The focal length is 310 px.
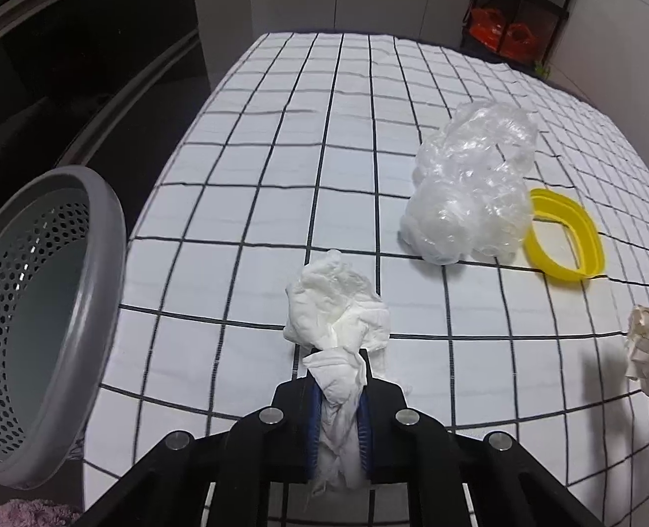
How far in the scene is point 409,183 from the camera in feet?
0.657

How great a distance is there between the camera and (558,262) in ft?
0.556

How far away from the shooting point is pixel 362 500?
104mm

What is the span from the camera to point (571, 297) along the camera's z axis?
15.5 cm

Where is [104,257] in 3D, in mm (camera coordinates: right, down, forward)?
(-126, -5, 140)

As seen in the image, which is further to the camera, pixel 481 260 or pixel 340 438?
pixel 481 260

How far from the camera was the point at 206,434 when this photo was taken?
117mm

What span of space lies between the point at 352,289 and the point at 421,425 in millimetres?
66

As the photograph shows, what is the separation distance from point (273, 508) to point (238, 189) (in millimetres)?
185

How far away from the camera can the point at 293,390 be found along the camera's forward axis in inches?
3.48

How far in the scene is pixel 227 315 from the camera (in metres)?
0.148

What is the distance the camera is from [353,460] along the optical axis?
0.086 m

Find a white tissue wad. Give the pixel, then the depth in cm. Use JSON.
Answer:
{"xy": [336, 319], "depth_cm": 12.2}

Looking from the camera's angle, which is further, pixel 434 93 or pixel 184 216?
pixel 434 93

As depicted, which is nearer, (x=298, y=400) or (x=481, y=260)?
(x=298, y=400)

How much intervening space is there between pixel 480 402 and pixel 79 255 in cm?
24.0

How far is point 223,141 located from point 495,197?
200 mm

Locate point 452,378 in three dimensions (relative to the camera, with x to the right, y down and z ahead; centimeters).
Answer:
(6.3, 5.7, 13.4)

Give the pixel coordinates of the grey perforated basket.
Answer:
[36,322]
